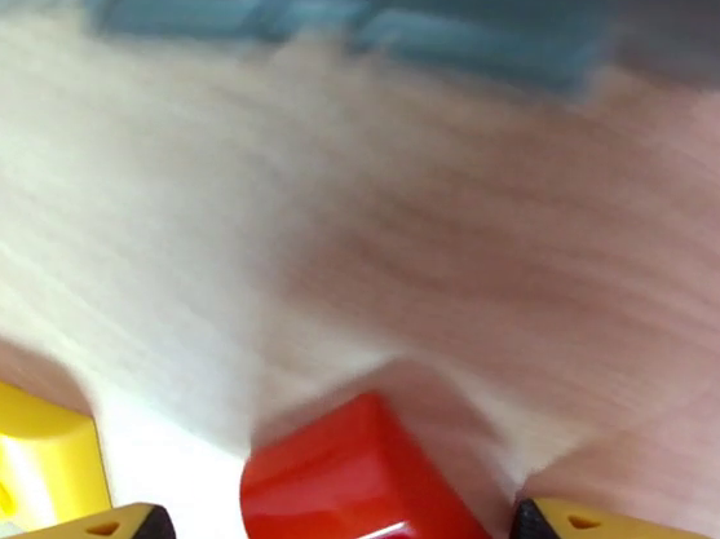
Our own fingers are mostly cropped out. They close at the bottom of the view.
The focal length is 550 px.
Q: how far from the red brick at (370, 535) are the gripper tips right now
A: 14 mm
